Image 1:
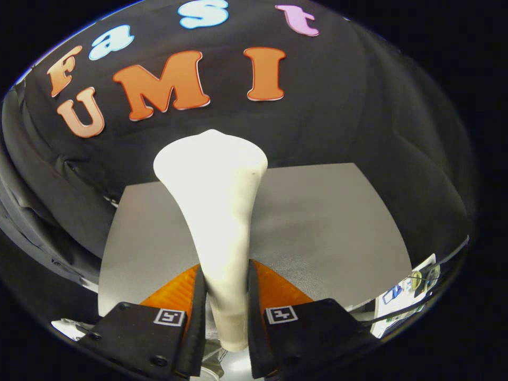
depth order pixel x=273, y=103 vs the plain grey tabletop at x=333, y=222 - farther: pixel x=273, y=103
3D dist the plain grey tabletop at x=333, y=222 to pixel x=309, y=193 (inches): 3.5
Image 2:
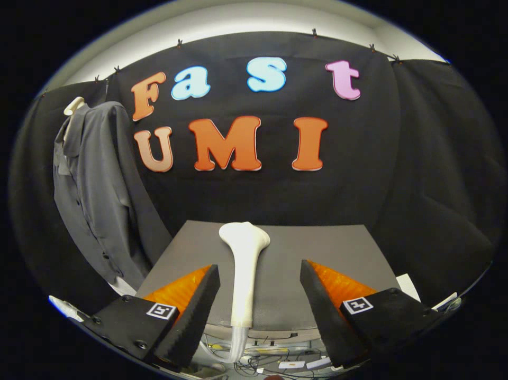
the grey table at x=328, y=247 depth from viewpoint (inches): 15.9
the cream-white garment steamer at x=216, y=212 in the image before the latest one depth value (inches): 4.9
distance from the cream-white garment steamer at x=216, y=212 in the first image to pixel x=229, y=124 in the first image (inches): 29.9
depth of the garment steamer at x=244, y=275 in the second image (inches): 11.6
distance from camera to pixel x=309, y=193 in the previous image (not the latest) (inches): 13.9
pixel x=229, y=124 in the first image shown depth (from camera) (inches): 30.5
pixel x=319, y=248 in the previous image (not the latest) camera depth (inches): 10.2
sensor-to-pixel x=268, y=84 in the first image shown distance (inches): 25.6
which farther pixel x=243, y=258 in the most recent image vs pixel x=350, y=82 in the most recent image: pixel x=350, y=82 in the most recent image
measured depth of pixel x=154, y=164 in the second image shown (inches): 40.4
